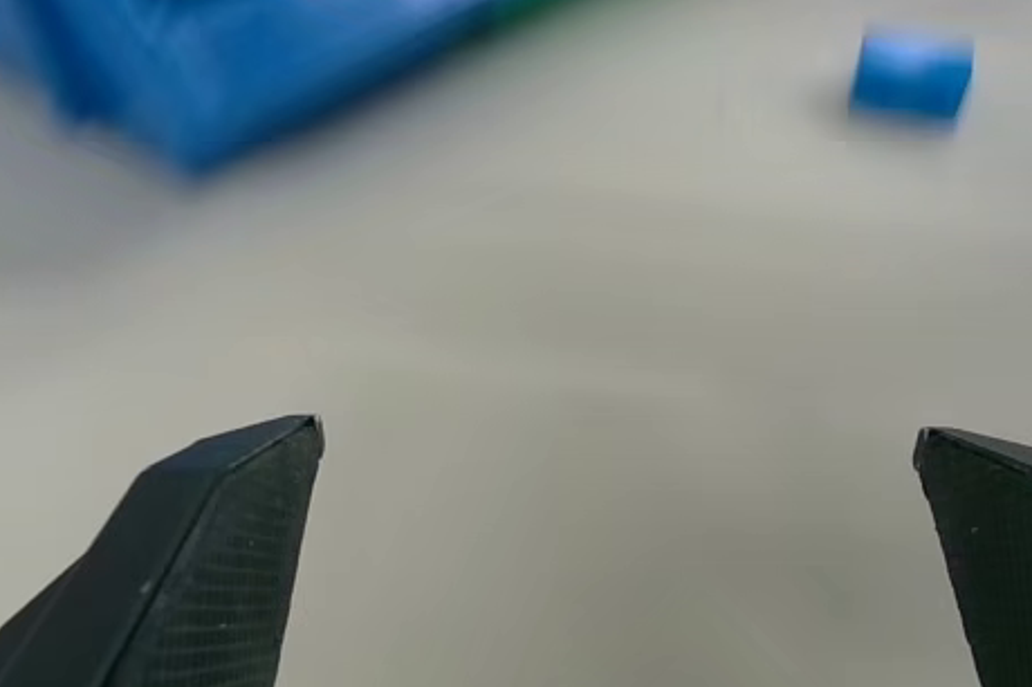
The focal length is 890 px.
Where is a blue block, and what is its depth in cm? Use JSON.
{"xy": [914, 77], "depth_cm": 25.0}
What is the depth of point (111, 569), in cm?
6.4
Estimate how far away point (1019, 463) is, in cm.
8.2
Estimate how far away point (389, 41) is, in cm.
22.5
